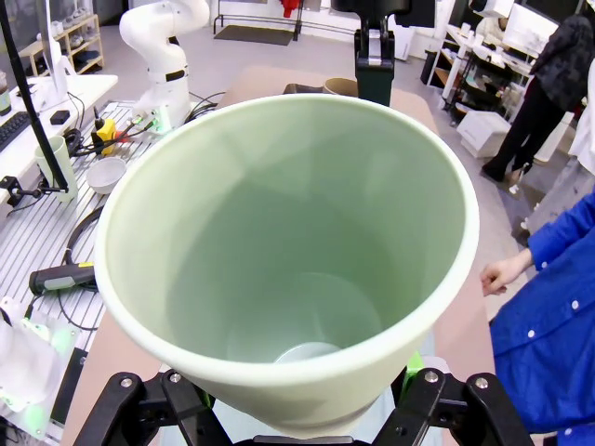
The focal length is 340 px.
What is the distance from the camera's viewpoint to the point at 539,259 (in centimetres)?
58.8

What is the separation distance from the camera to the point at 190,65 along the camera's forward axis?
291.3 centimetres

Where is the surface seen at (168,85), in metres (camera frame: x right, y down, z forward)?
(-0.367, -0.405, 0.829)

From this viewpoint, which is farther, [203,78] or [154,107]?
[203,78]

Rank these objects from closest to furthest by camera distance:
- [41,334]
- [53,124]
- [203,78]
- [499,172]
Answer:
[41,334] → [53,124] → [499,172] → [203,78]

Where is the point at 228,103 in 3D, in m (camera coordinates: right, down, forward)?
(-0.188, -0.328, 0.815)

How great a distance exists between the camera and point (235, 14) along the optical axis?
139.72 inches

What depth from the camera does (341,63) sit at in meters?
3.27

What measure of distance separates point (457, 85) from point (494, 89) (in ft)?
1.18

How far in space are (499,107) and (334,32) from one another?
7.213ft

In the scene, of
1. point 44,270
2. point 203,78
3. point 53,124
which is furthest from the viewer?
point 203,78

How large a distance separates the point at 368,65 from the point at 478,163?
2.62 m

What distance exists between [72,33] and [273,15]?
2.37m

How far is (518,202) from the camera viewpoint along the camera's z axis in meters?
2.19

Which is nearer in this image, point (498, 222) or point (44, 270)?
point (44, 270)

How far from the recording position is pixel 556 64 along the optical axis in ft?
4.94

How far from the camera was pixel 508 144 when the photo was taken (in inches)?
83.40

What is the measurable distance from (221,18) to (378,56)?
170.72 inches

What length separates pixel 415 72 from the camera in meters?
3.48

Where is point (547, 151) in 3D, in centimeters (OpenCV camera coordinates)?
(238.4, -76.3, 259.6)

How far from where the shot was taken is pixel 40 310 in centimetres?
53.4

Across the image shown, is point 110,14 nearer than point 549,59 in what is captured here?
No

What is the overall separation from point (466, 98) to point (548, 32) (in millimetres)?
1085
